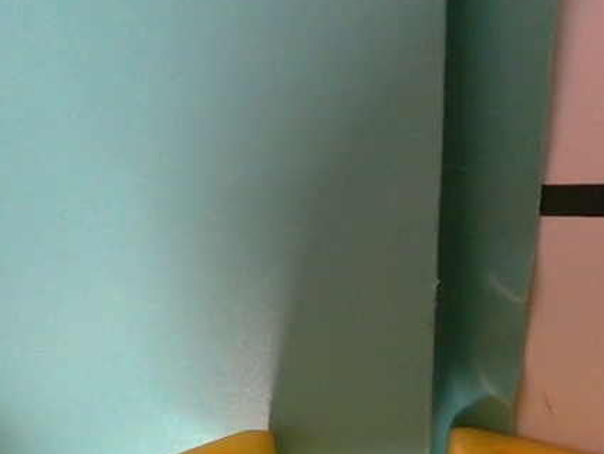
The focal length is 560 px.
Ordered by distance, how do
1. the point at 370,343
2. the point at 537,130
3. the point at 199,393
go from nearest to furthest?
the point at 537,130 → the point at 370,343 → the point at 199,393

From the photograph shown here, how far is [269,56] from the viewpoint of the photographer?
2.94 inches

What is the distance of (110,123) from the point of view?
0.318 ft

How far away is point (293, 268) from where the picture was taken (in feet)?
0.28

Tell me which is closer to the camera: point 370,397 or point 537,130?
point 537,130

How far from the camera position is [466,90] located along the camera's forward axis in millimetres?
65

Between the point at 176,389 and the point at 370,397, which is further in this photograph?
the point at 176,389

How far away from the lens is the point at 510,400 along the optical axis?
0.253 ft

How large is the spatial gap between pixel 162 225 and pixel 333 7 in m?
0.05

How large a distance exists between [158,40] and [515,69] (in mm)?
51

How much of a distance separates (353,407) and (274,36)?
5.7 centimetres

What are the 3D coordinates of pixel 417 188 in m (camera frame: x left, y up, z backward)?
(-0.015, 0.005, -0.071)

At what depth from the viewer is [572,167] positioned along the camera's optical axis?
61mm

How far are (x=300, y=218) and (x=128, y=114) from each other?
0.03 m

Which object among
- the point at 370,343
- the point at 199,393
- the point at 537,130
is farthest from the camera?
the point at 199,393

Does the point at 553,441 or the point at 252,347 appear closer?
the point at 553,441

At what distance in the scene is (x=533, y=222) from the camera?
0.07 metres

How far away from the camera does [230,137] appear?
83 millimetres

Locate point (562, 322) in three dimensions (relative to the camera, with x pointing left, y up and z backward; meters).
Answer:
(-0.033, -0.012, -0.068)

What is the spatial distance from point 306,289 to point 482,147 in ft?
0.11

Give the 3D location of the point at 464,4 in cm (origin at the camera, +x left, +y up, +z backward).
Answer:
(-1.8, 2.5, -6.2)

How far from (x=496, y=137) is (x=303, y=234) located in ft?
0.10

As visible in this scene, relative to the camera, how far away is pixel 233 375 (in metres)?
0.10
